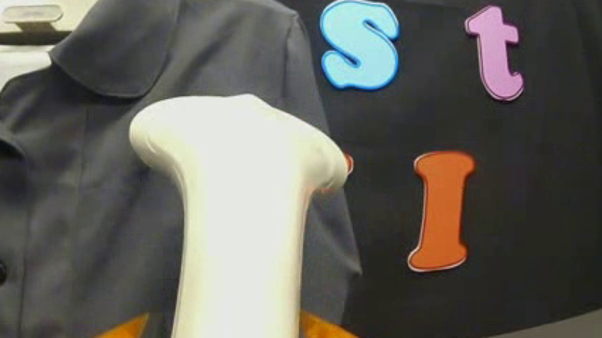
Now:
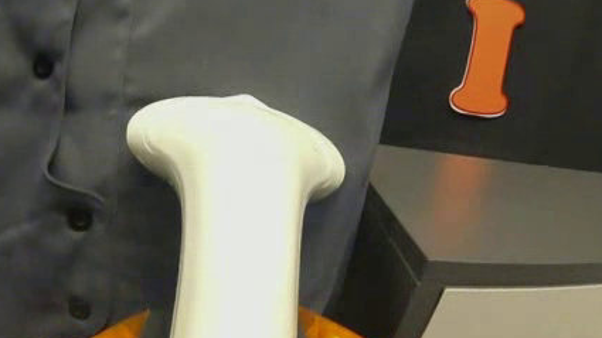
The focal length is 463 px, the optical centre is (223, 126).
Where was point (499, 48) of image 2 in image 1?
[452, 202]
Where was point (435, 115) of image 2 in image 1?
[396, 278]
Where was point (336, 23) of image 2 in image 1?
out of view
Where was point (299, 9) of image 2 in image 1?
out of view
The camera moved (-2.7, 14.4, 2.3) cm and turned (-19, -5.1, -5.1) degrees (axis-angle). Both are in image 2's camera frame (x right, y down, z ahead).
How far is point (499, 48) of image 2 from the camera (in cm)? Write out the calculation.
Same point in image 1: (452, 202)
Lens distortion: too large to triangulate
Depth by eye ≈ 99.6 cm
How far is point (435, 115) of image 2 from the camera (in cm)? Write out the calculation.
Same point in image 1: (396, 278)
Lens distortion: too large to triangulate
Depth by eye ≈ 103.1 cm
